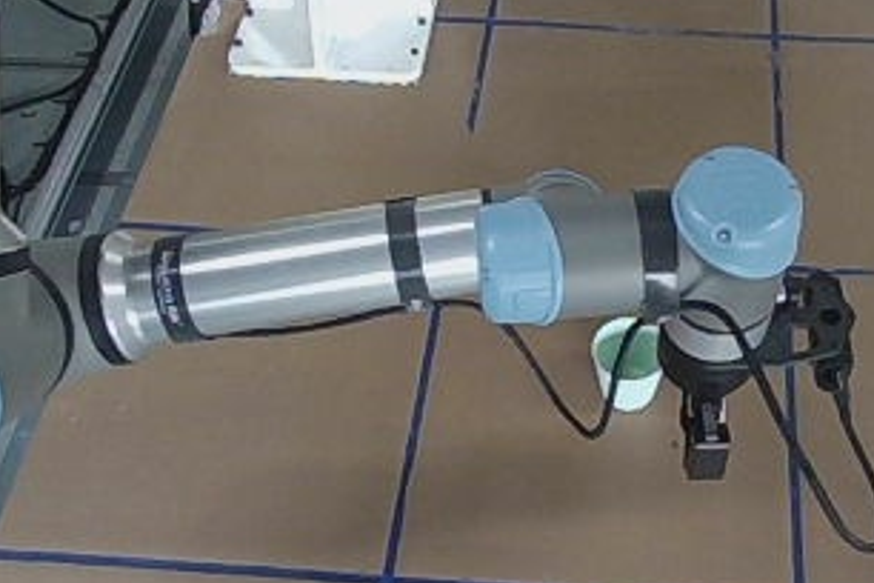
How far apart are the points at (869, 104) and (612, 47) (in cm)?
35.4
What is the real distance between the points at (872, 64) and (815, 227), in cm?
31.3
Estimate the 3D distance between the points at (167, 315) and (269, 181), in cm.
61.1
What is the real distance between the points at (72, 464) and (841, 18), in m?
1.127
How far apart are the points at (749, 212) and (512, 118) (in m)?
0.809
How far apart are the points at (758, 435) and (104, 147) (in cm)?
190.7
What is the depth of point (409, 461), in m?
1.095
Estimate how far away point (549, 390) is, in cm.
114.3
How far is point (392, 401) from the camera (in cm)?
113.5
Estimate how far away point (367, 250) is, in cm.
73.2
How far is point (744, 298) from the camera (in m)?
0.647
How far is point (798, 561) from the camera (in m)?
1.035
